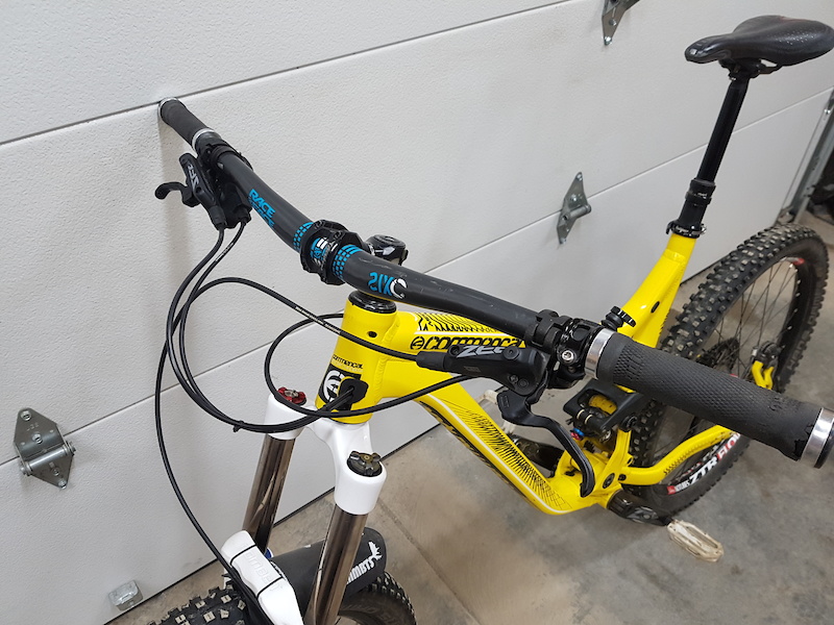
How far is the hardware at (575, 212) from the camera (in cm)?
144.4
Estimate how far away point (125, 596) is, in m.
1.23
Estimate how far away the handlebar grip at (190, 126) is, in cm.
76.2
